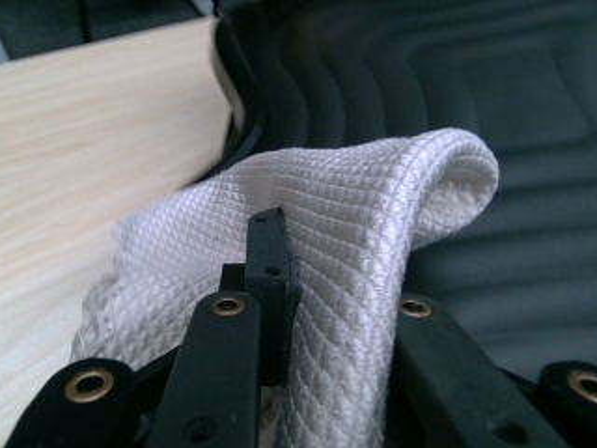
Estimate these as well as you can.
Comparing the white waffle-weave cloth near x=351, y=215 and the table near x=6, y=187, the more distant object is the table.
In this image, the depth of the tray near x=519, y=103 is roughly 181 mm.
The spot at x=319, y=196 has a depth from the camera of 94 mm.
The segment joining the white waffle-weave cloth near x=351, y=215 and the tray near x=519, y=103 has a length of 138 mm.
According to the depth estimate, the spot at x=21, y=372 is 208 mm from the camera.
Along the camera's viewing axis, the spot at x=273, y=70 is 228 mm out.
